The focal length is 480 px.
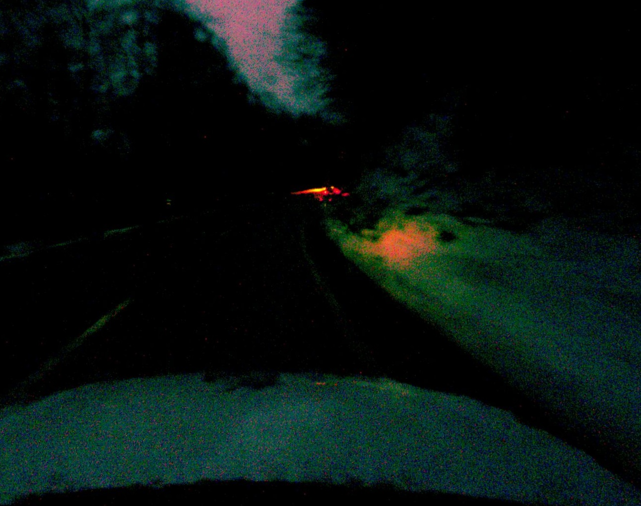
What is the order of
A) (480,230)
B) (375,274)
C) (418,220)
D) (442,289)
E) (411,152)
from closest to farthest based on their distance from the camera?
(442,289) → (375,274) → (480,230) → (418,220) → (411,152)

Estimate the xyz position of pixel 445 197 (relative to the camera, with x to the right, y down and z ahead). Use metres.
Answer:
(2.43, -1.14, 10.15)

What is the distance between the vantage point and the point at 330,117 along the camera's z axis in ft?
104

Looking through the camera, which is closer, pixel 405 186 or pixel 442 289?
pixel 442 289

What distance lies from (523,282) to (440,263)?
2070 mm

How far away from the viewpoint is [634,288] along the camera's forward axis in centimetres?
589

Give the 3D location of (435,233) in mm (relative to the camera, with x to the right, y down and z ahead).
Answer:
(2285, -439, 10449)

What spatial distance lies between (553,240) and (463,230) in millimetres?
1970

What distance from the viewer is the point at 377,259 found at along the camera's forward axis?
10.00 m

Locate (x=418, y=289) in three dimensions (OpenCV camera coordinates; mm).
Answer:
(1324, 461, 7245)

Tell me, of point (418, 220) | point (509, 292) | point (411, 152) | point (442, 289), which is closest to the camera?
point (509, 292)

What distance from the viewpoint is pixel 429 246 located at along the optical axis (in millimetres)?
10169

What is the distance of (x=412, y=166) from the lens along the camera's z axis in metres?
12.3

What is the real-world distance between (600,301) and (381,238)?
5449 millimetres

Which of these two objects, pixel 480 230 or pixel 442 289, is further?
pixel 480 230

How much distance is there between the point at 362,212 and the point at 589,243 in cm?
628

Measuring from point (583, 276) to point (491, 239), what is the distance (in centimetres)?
315

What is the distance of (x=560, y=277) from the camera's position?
6876 millimetres

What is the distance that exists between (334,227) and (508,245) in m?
8.34

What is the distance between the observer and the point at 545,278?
22.8 ft

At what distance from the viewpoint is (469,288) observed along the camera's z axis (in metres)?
7.11

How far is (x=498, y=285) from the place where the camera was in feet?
23.3

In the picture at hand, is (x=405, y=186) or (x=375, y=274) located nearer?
(x=375, y=274)
